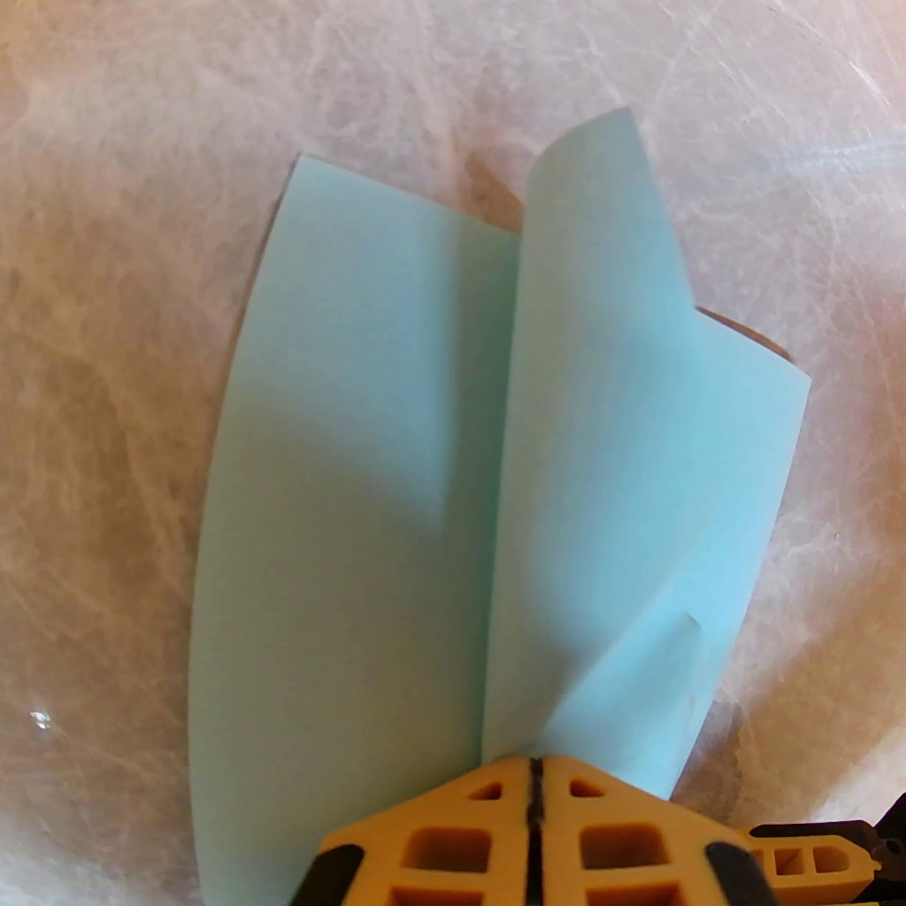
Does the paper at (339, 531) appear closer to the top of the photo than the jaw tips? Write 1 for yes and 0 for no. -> 1.
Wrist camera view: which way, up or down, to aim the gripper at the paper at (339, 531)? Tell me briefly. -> Up, in the image.
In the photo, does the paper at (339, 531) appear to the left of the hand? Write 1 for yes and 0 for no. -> 1
